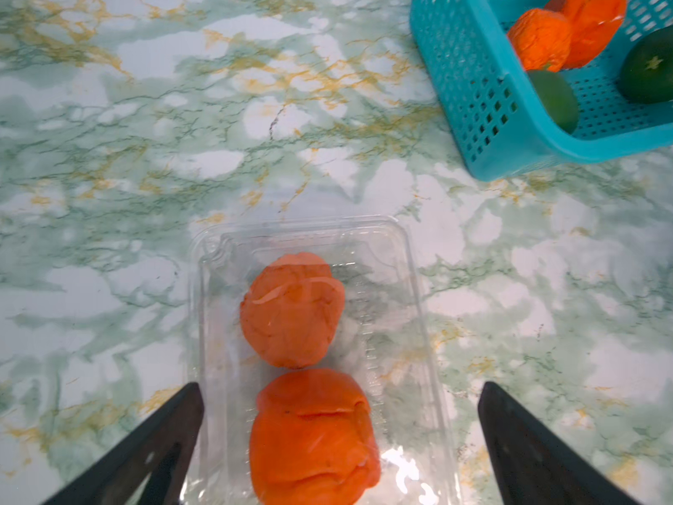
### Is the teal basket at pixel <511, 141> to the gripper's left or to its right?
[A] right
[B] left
[A] right

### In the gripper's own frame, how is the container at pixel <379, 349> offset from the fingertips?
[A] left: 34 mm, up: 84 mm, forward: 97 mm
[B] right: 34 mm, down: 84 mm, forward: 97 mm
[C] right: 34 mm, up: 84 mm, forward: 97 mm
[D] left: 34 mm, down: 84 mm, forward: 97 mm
[B] right: 34 mm, down: 84 mm, forward: 97 mm

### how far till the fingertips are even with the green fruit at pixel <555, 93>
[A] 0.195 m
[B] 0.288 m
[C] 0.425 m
[A] 0.195 m

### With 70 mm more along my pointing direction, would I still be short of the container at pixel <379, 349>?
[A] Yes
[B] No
[A] Yes

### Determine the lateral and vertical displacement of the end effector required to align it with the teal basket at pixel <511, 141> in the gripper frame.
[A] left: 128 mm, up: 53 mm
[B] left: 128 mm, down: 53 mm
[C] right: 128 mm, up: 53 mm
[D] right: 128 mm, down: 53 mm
[C] right: 128 mm, up: 53 mm

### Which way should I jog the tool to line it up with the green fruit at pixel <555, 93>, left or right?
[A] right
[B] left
[A] right

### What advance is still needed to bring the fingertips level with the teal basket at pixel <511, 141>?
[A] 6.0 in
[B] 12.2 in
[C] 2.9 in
[A] 6.0 in

